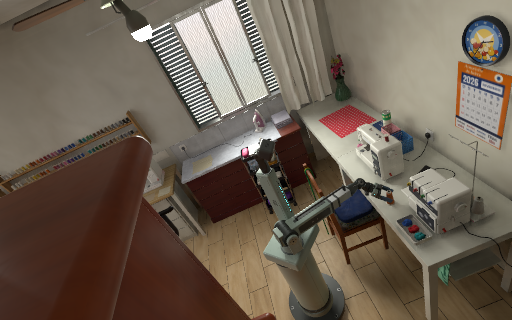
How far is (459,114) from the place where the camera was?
173.1 centimetres

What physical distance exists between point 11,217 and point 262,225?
3043 millimetres

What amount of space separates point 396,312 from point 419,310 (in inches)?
6.31

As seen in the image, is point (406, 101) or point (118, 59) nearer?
point (406, 101)

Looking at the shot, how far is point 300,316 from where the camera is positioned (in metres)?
2.28

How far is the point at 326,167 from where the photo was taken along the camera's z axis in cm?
363.3

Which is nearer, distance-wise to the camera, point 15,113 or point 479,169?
point 479,169

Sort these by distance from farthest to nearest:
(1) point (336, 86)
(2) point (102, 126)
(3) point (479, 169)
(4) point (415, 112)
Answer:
1. (1) point (336, 86)
2. (2) point (102, 126)
3. (4) point (415, 112)
4. (3) point (479, 169)

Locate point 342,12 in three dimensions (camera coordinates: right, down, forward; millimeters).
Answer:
(829, -1414, 2626)

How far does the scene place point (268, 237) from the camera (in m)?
3.10

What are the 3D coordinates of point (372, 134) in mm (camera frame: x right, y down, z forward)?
(890, -195, 2093)

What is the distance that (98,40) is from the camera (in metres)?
2.69

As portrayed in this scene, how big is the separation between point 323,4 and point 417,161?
6.296 feet

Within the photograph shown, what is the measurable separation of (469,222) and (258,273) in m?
1.88

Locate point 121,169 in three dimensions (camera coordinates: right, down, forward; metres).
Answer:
(-0.164, 0.012, 0.333)

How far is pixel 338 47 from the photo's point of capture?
3064 millimetres

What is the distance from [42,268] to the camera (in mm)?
230

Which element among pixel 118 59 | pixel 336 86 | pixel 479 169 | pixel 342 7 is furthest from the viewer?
pixel 336 86

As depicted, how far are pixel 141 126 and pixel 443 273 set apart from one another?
316.5 cm

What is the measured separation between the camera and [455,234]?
159.6cm

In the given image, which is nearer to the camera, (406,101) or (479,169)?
(479,169)

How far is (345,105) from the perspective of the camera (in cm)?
313.7

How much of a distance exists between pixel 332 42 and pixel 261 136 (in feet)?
4.41
